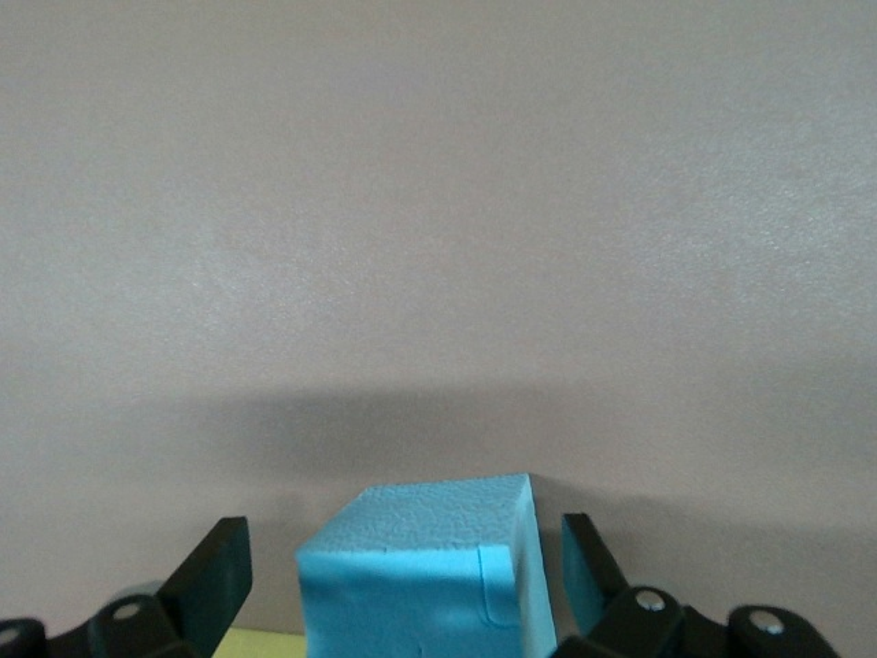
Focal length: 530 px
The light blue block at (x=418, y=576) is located 39 millimeters from the end effector's fingertips.
